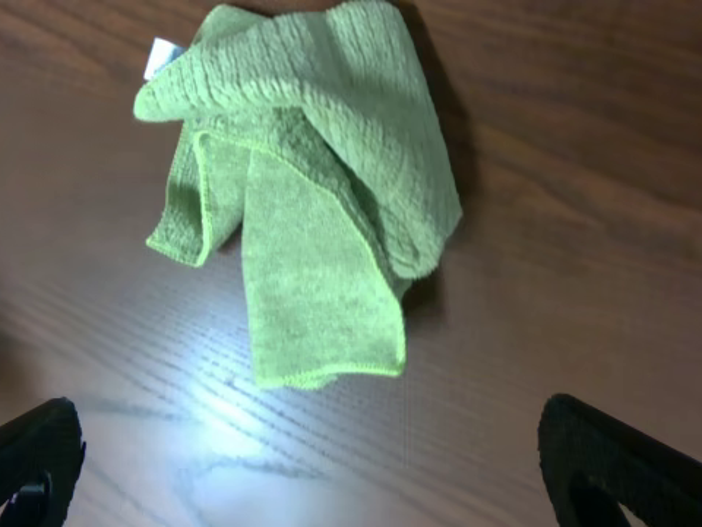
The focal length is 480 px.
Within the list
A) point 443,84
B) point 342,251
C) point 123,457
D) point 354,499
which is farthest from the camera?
point 123,457

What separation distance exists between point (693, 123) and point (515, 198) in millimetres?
82

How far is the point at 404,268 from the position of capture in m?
0.213

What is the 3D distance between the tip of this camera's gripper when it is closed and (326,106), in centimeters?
13.3

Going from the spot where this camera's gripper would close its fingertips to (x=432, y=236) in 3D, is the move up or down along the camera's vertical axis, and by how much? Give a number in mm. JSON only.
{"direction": "up", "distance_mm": 46}

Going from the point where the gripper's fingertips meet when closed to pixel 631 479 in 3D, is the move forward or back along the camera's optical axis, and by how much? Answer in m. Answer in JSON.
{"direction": "back", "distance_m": 0.025}

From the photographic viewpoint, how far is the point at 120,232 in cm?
28.1

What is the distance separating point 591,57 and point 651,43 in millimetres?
25

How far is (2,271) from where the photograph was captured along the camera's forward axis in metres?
0.296

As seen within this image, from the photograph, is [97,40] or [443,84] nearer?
[443,84]

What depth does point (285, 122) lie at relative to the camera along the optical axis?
20.0cm

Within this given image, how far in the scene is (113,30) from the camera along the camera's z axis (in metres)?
0.272

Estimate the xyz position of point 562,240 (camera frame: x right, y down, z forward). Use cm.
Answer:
(10.3, -1.1, 24.5)

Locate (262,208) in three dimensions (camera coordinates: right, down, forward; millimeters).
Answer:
(-43, -26, 226)

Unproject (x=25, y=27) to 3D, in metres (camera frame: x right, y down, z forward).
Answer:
(-0.208, -0.152, 0.281)

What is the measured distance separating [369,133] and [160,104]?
0.110 meters

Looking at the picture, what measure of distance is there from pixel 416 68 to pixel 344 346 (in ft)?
0.455

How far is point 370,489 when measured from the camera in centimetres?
26.8

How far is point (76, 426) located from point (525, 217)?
21.8 centimetres

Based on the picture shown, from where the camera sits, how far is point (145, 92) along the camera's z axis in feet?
0.742

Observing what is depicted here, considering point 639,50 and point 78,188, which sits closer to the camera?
point 639,50

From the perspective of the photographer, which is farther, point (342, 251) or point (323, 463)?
point (323, 463)

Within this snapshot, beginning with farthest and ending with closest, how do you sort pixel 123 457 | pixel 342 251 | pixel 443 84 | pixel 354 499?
pixel 123 457 → pixel 354 499 → pixel 443 84 → pixel 342 251

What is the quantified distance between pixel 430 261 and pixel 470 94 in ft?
0.314

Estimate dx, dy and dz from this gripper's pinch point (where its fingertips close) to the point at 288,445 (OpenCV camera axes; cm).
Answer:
(-2.6, 7.1, 17.9)

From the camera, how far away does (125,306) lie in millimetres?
284

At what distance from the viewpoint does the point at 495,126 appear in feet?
0.806
